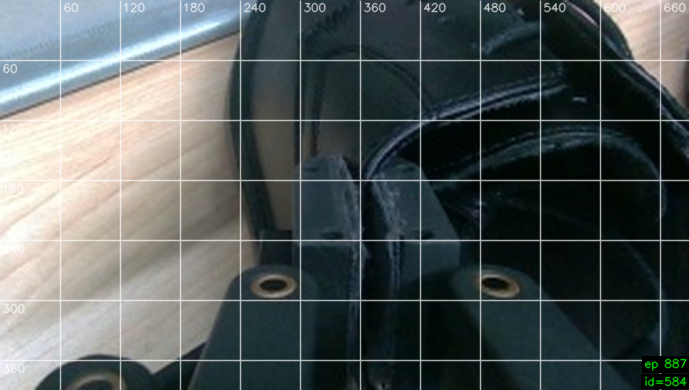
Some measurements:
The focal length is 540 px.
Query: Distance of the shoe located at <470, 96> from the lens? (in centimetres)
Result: 11.2 cm.
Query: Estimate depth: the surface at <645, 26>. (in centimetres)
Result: 33.6 cm.
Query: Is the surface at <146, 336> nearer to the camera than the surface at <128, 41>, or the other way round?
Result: The surface at <146, 336>.
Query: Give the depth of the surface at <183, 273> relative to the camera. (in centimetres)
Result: 19.3 cm.
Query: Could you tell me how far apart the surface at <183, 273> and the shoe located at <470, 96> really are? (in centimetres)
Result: 12.7 cm.
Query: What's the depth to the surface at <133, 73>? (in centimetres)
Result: 22.5 cm.
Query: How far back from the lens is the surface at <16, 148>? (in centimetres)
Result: 19.6 cm.
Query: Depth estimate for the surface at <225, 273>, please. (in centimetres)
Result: 19.7 cm.
